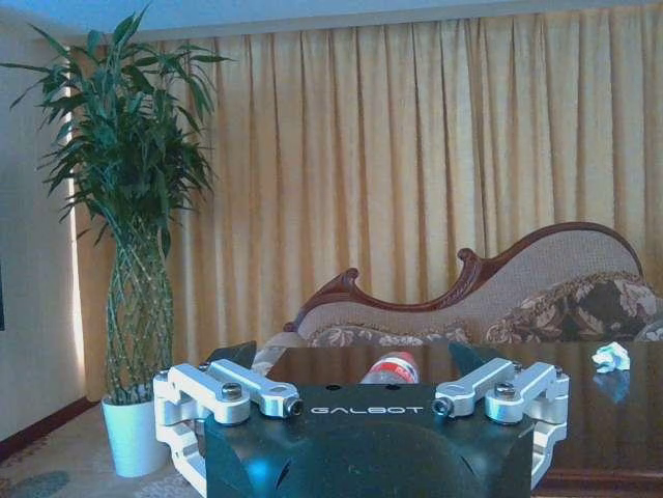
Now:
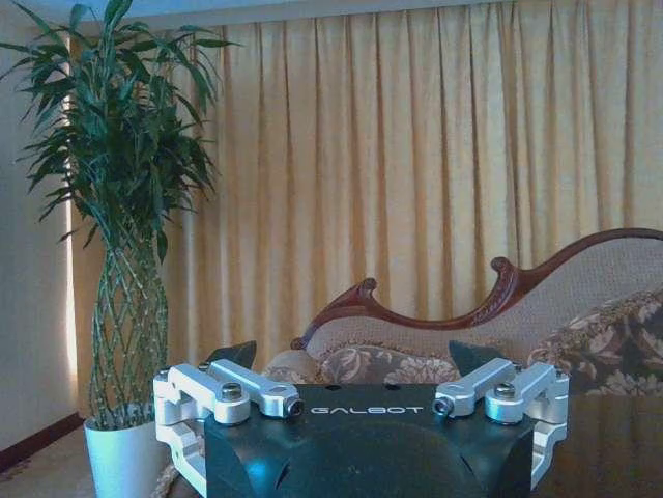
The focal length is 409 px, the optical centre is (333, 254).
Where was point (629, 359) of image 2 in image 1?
[567, 331]
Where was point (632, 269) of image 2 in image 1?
[575, 256]
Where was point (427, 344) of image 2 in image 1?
[402, 325]
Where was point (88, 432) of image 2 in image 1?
[105, 407]
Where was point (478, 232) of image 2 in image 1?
[449, 226]
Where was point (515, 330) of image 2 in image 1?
[477, 311]
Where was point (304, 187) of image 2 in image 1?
[292, 186]
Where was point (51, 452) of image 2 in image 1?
[65, 431]
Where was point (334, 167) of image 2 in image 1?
[319, 168]
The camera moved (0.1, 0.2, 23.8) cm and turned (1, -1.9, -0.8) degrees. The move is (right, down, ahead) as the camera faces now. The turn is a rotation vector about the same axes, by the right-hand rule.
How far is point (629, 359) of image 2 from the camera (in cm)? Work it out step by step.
In image 1: (567, 331)
Lens distortion: small
With the camera's turn undone = (567, 331) rotated by (-1, 1.9, 0.8) degrees = (585, 343)
Disparity in x = 585 − 629 = -44 px
Pixels from centre = 585 − 333 = 252 px
Depth = (focal length × move right − pixels from centre × move ahead) / disparity = (409 × 0.1 − 252 × 23.8) / (-44) = (40.9 − 5997.6) / (-44) = -5956.7 / (-44) = 135.4 cm
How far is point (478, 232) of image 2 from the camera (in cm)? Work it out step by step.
In image 1: (449, 226)
Lens distortion: small
With the camera's turn undone = (449, 226) rotated by (-1, 1.9, 0.8) degrees = (464, 235)
Disparity in x = 464 − 478 = -14 px
Pixels from centre = 464 − 333 = 131 px
Depth = (focal length × move right − pixels from centre × move ahead) / disparity = (409 × 0.1 − 131 × 23.8) / (-14) = (40.9 − 3117.8) / (-14) = -3076.9 / (-14) = 219.8 cm
